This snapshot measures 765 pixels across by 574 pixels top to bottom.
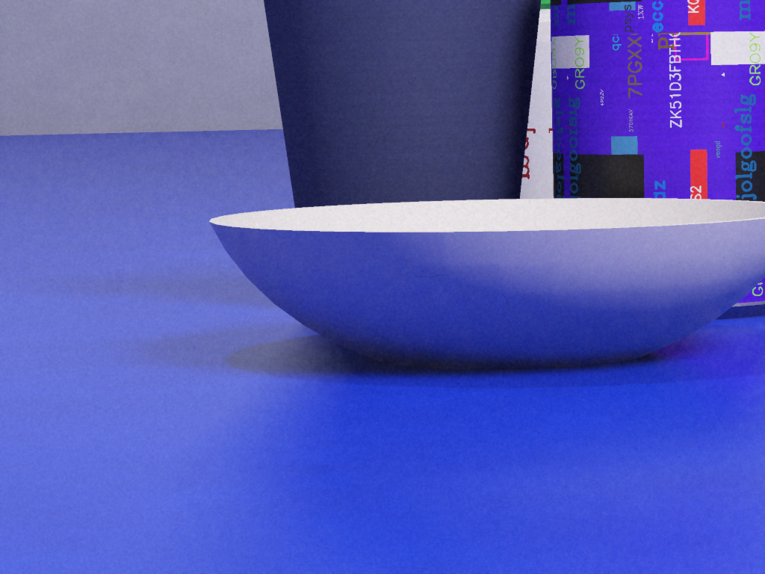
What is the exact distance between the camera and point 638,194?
79.5 cm

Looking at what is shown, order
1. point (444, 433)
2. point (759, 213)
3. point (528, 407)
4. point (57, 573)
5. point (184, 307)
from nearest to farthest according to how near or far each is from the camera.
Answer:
point (57, 573), point (444, 433), point (528, 407), point (759, 213), point (184, 307)

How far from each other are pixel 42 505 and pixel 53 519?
0.016m

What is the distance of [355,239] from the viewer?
64.6 centimetres

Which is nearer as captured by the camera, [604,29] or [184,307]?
[604,29]

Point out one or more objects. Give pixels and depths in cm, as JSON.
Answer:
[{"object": "bowl", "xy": [503, 275], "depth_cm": 64.1}]

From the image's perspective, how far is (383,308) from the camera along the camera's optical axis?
2.160ft

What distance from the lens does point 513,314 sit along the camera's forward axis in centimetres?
65.1

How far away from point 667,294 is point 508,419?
0.298 feet

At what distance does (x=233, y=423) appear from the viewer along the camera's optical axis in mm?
586

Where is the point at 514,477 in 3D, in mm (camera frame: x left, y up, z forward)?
(-25, -35, 499)

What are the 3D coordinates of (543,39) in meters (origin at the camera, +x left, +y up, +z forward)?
(-0.062, 0.094, 1.024)

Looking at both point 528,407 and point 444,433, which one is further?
point 528,407

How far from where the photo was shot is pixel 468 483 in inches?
19.38

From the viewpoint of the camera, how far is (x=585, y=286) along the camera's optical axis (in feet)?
2.117

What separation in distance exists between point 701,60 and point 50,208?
2.815 ft

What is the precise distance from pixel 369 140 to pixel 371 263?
18.3 centimetres

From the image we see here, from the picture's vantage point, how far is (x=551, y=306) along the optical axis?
649mm
